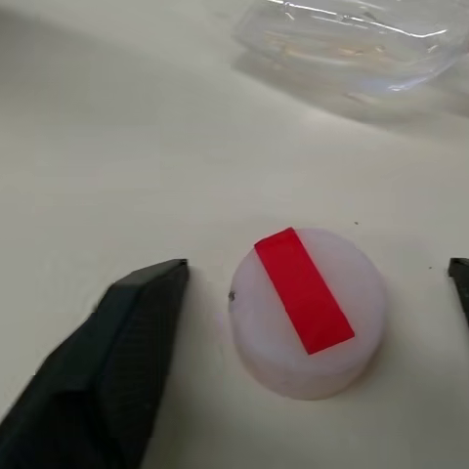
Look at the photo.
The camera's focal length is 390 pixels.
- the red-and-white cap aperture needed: 3.5 cm
